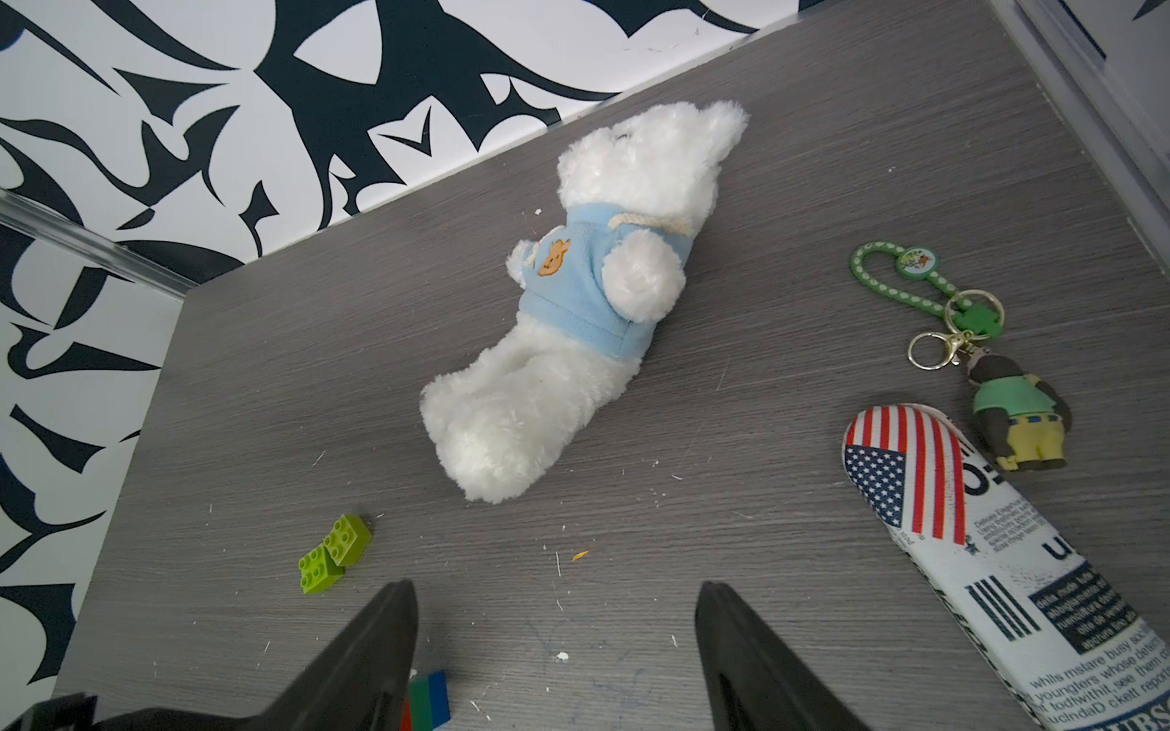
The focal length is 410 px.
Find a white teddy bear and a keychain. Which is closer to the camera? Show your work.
White teddy bear: pixel (587, 321), depth ≈ 27.6 cm
Keychain: pixel (1021, 412), depth ≈ 22.2 cm
Depths: 22.2 < 27.6
Closer to the camera: keychain
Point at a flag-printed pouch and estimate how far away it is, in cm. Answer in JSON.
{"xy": [936, 519], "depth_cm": 21.3}
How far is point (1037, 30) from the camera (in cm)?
31.2
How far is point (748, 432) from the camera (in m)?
0.293
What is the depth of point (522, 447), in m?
0.226
